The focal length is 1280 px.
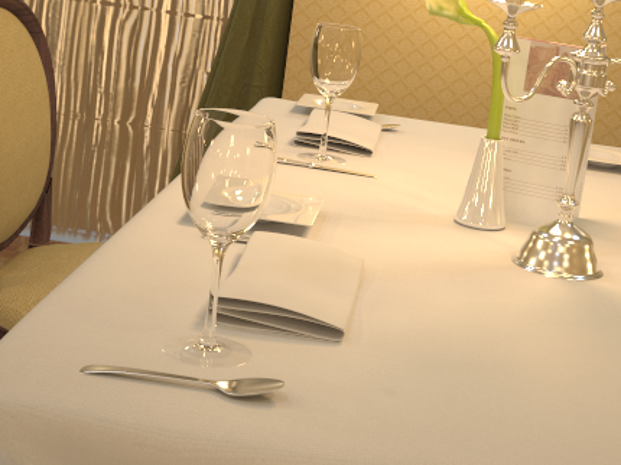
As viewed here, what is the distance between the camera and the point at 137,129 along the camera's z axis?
162 inches

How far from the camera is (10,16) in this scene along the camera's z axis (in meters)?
2.36

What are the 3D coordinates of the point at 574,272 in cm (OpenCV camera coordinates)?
(34, 5, 164)

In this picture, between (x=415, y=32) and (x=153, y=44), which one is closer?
(x=415, y=32)

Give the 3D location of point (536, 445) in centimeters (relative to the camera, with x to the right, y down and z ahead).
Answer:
(19, 18, 111)

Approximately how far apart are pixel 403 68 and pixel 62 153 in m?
1.16

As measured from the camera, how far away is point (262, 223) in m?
1.72

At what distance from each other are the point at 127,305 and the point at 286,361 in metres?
0.20

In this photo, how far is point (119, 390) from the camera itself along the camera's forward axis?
44.2 inches

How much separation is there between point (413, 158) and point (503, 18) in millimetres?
1552

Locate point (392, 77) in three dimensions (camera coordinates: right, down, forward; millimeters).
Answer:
(243, -463, 3792)

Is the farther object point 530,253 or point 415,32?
point 415,32

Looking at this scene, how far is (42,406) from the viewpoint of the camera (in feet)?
3.53

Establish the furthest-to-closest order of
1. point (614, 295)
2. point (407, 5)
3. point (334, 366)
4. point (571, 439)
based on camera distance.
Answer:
point (407, 5), point (614, 295), point (334, 366), point (571, 439)

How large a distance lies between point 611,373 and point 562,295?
260 mm

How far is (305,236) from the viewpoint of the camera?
1.69 m

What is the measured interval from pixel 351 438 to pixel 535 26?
2805 mm

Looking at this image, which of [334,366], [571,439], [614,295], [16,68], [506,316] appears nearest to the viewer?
[571,439]

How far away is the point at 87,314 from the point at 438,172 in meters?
1.02

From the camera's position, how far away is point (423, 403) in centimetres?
118

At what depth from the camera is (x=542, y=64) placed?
185 cm

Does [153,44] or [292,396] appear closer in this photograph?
[292,396]

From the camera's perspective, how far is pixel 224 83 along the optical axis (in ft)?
12.7
